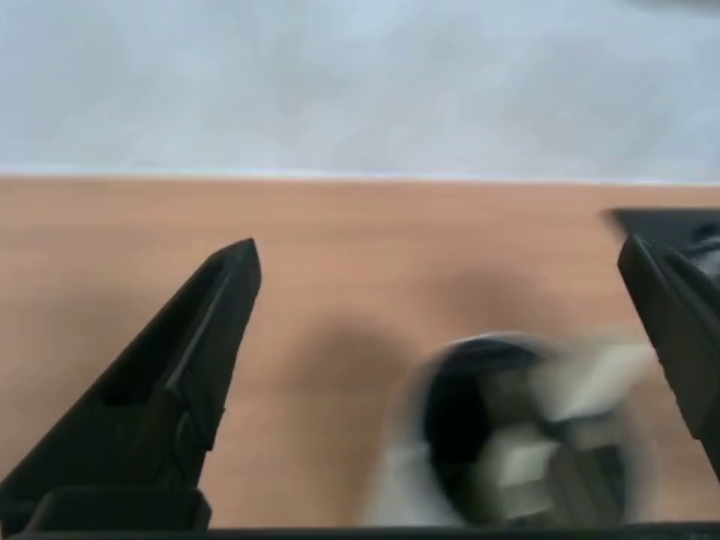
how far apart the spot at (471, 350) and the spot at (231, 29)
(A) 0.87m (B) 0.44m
B
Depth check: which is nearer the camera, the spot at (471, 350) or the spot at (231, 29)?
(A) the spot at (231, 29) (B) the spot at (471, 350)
B
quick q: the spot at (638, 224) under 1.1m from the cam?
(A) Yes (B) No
A
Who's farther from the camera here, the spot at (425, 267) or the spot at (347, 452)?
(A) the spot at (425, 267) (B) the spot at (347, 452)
A
